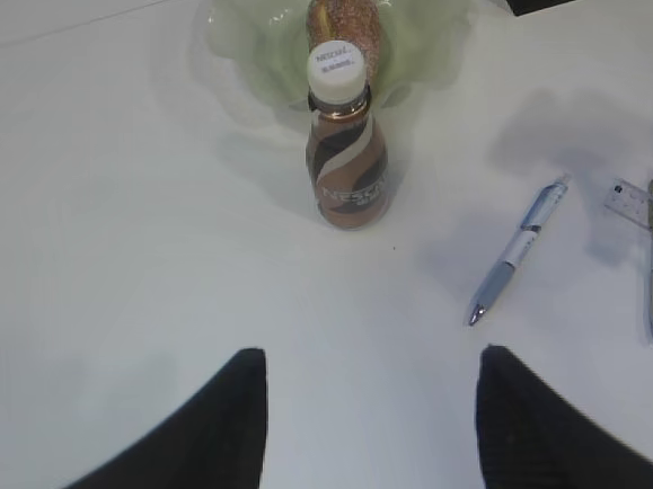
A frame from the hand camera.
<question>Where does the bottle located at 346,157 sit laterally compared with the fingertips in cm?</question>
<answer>left by 1.4 centimeters</answer>
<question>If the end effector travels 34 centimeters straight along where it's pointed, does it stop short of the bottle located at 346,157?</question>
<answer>no</answer>
